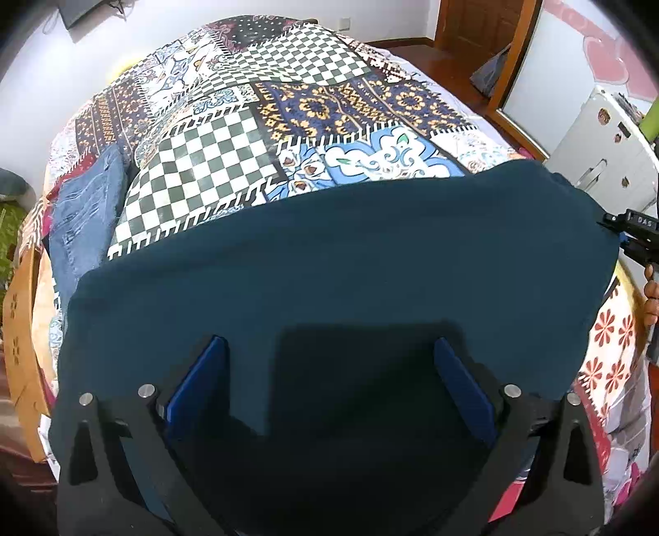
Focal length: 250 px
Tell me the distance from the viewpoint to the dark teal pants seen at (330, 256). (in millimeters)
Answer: 139 millimeters
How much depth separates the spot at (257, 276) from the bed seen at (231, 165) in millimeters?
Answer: 77 millimeters
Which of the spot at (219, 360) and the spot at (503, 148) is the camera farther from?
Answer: the spot at (503, 148)
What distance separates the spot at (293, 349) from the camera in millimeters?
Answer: 119 millimeters
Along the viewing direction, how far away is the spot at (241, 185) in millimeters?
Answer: 209 millimeters
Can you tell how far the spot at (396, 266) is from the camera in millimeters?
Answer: 137 millimeters
